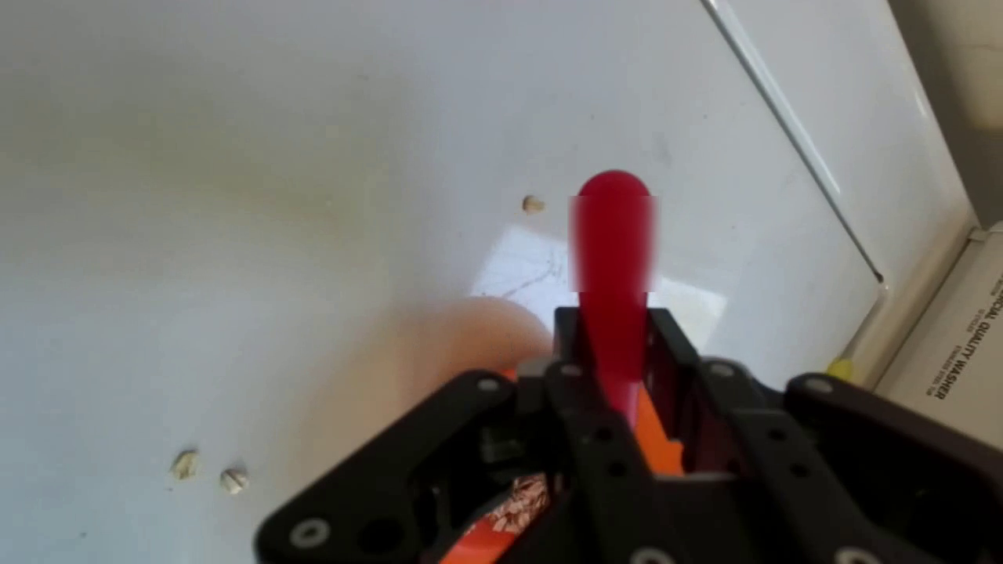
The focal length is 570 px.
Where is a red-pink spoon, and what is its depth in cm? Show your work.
Position in the image: (615, 251)
Edge pixels: (578, 292), (646, 292)
Size in pixels = 646 - 578 = 68 px
Physical size ≈ 1.9 cm
Depth = focal length · physical size / size in pixels = 570 · 1.9 / 68 = 15.9 cm
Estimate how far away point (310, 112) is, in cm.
17.5
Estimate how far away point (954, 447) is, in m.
0.100
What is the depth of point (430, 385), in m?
0.219
